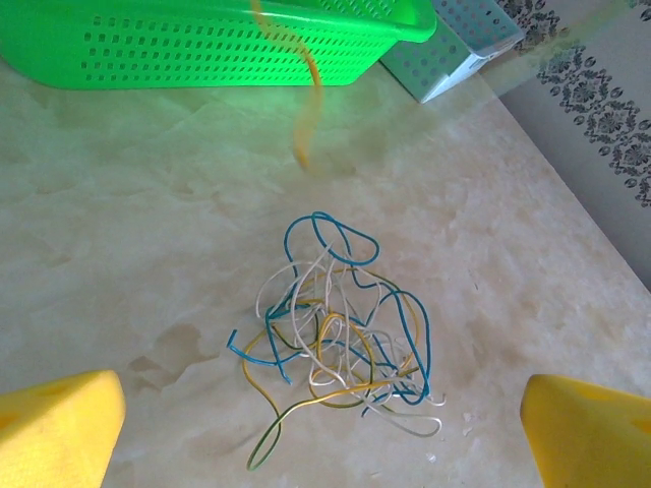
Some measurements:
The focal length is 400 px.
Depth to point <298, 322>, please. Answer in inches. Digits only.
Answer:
10.2
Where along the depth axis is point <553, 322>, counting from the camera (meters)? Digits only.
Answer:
0.396
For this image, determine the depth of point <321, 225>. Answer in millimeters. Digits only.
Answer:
310
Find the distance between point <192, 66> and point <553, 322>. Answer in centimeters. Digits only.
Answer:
39.8
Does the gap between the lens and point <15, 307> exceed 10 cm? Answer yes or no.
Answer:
Yes
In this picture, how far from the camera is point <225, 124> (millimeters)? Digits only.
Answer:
312
